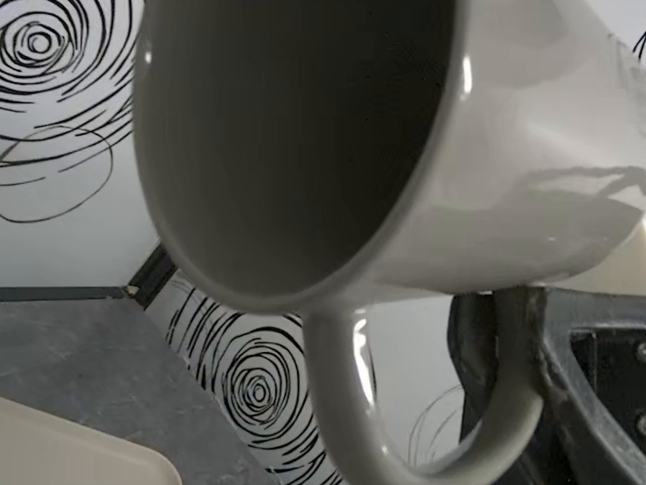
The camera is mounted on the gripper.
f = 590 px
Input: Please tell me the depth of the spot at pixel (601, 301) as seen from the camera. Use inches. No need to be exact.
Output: approx. 6in
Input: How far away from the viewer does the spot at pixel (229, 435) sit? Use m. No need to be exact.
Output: approx. 0.73m
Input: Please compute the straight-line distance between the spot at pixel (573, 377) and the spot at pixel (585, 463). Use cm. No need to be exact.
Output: approx. 3cm
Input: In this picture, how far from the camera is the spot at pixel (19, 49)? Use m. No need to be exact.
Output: approx. 0.54m
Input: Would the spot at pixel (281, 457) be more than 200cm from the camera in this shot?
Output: no
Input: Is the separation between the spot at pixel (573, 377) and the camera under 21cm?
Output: yes
